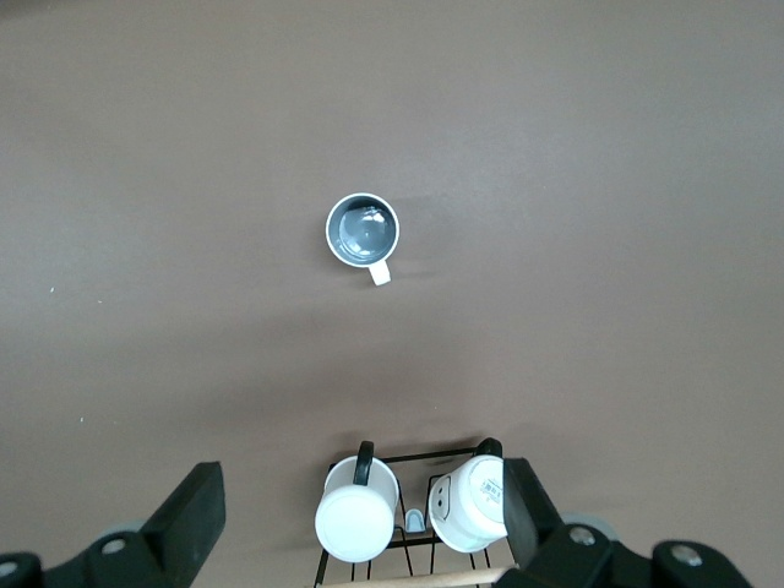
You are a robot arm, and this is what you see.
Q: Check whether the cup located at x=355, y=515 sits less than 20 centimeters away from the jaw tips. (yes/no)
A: No.
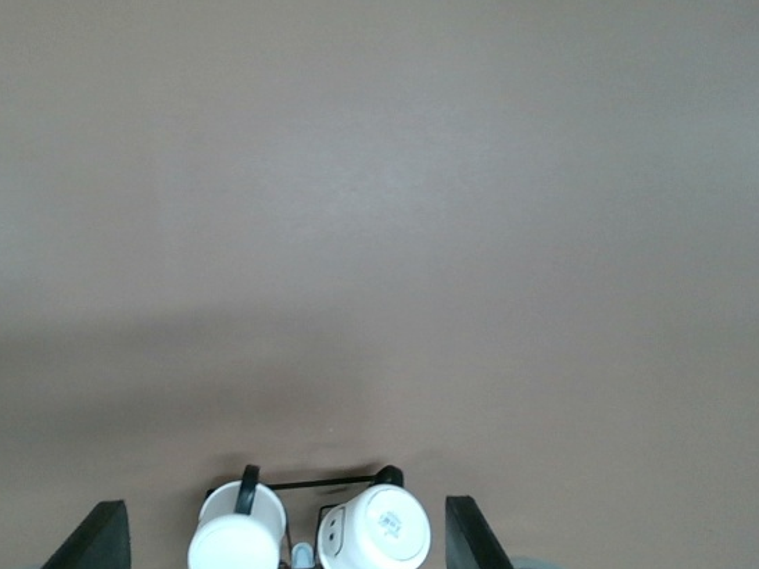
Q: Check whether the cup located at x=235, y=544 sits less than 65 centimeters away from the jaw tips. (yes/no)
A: Yes.
